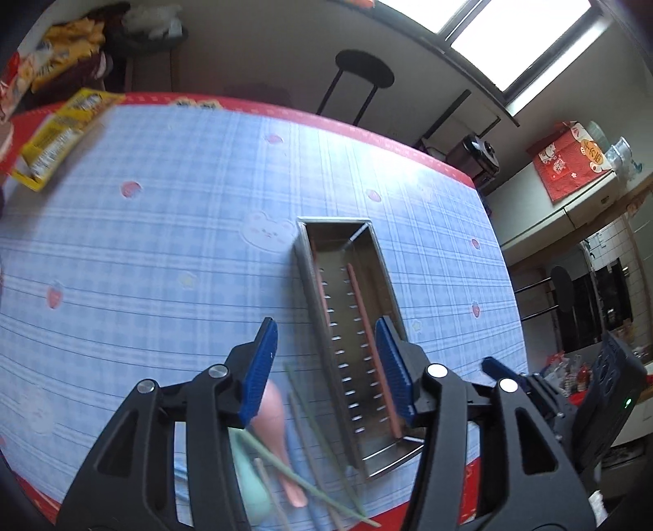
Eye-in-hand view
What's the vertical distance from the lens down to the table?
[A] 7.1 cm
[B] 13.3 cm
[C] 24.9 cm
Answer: [C] 24.9 cm
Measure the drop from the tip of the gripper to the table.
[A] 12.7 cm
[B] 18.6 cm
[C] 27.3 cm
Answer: [A] 12.7 cm
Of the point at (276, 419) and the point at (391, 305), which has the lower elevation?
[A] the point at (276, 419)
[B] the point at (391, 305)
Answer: [A] the point at (276, 419)
